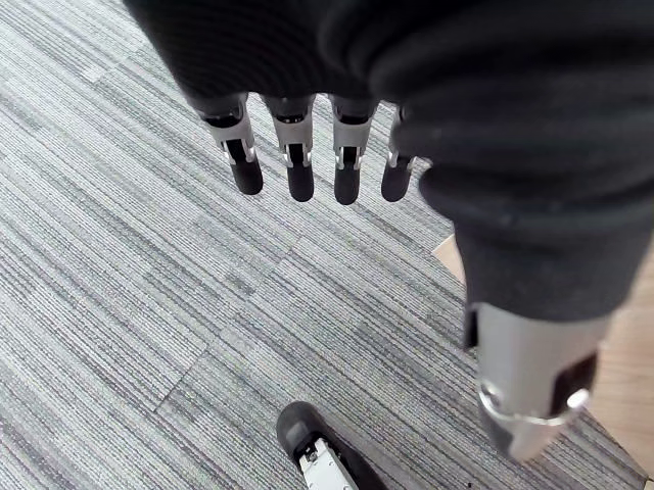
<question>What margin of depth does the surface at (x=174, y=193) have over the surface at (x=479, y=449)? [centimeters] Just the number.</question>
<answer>10</answer>
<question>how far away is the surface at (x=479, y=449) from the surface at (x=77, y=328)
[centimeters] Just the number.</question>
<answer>58</answer>
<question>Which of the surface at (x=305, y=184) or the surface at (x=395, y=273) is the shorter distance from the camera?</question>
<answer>surface at (x=305, y=184)</answer>
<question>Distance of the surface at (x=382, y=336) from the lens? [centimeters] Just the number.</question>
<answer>45</answer>
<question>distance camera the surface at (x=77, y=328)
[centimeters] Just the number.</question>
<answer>44</answer>
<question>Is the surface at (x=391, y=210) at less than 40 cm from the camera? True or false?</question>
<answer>False.</answer>
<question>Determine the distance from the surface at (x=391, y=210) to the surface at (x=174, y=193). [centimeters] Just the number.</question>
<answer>36</answer>
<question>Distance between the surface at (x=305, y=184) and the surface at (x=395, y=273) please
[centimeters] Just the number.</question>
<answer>34</answer>
